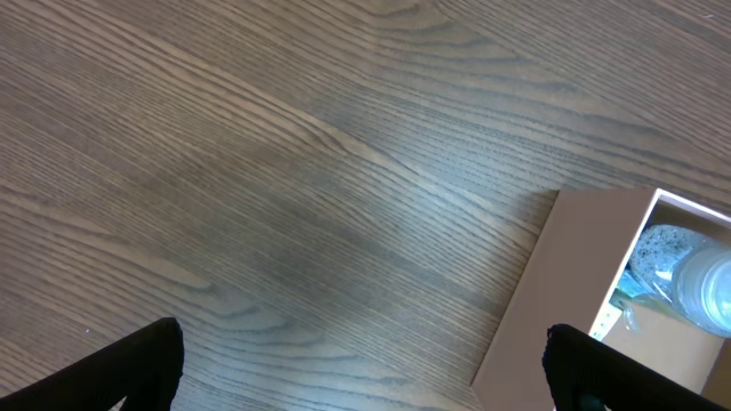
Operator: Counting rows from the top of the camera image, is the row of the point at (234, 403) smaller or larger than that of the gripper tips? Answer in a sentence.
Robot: The row number is larger for the point at (234, 403).
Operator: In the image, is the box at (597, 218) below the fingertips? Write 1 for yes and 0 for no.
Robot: 0.
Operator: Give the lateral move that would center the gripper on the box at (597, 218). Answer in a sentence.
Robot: Lining my fingers up with the box at (597, 218) takes a sideways move of 15.6 cm to the right.
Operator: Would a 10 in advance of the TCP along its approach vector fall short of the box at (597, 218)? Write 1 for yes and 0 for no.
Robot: 0
